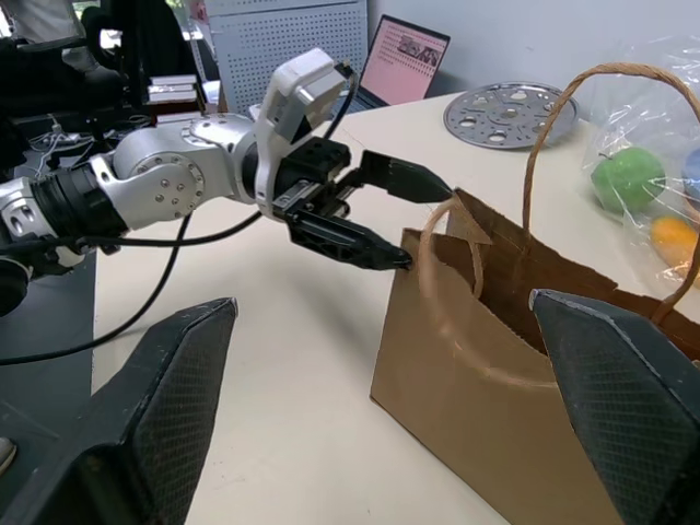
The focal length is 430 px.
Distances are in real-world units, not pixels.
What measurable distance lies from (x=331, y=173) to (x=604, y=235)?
361 millimetres

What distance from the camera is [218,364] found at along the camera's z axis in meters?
0.089

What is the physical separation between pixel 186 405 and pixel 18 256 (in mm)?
270

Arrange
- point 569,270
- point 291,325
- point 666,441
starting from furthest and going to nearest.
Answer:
1. point 291,325
2. point 569,270
3. point 666,441

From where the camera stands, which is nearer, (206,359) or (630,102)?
(206,359)

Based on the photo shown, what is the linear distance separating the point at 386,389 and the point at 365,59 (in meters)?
1.080

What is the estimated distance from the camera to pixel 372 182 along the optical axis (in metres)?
0.307

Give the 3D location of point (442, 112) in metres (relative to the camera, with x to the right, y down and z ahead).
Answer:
(0.165, -0.254, 0.724)

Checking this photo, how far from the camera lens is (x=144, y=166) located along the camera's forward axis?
11.05 inches

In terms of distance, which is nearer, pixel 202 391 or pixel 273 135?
pixel 202 391

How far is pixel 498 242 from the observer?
0.733 feet

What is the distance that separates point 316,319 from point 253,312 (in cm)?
5.9

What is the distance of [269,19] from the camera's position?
103.7cm

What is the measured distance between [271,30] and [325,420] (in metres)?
1.019

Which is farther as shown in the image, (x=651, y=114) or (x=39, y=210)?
(x=651, y=114)

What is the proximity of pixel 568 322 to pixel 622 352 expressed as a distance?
19 mm

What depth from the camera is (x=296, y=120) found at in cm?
24.9

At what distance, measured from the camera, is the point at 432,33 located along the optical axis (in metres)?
0.896

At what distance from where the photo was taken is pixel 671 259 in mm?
425

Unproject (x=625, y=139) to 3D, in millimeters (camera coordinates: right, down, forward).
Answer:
(325, -143, 494)

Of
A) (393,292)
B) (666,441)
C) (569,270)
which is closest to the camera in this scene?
(666,441)

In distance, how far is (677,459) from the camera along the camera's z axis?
0.200 feet

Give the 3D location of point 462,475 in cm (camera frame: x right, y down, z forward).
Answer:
(7.7, 13.8, 27.9)
